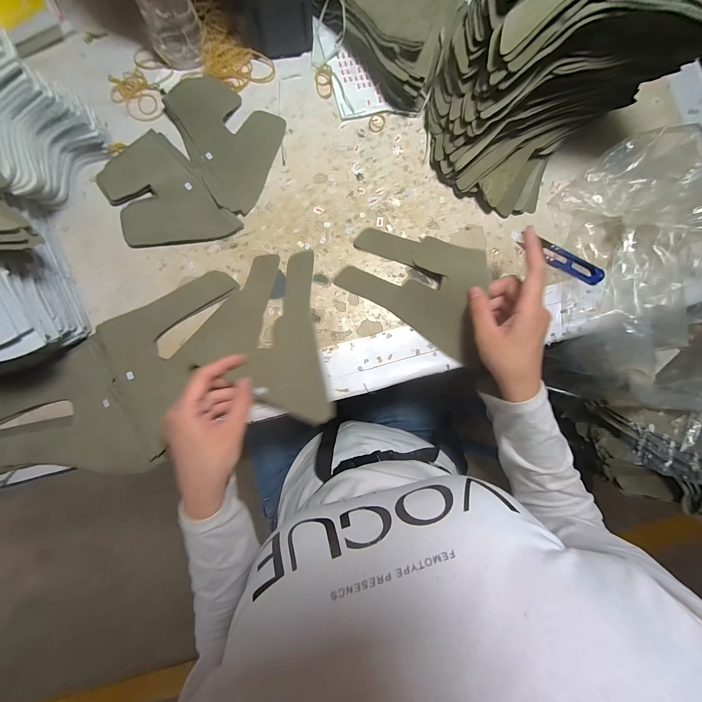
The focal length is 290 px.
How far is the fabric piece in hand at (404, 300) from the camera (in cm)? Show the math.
Edges: (337, 274), (479, 364)
True size ≈ 19.0 cm
Size in pixels = √((479 - 337)² + (364 - 274)²) = 168 px
Depth = focal length · true size / size in pixels = 290 · 19.0 / 168 = 32.8 cm
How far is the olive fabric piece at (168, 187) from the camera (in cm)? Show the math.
Edges: (142, 135), (229, 236)
True size ≈ 15.0 cm
Size in pixels = √((229 - 142)² + (236 - 135)²) = 133 px
Depth = focal length · true size / size in pixels = 290 · 15.0 / 133 = 32.7 cm
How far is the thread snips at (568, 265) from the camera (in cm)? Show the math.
Edges: (541, 246), (604, 277)
True size ≈ 8.3 cm
Size in pixels = √((604 - 541)² + (277 - 246)²) = 70 px
Depth = focal length · true size / size in pixels = 290 · 8.3 / 70 = 34.4 cm
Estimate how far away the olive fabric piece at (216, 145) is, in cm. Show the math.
Edges: (162, 99), (271, 167)
True size ≈ 14.6 cm
Size in pixels = √((271 - 162)² + (167 - 99)²) = 128 px
Depth = focal length · true size / size in pixels = 290 · 14.6 / 128 = 33.1 cm
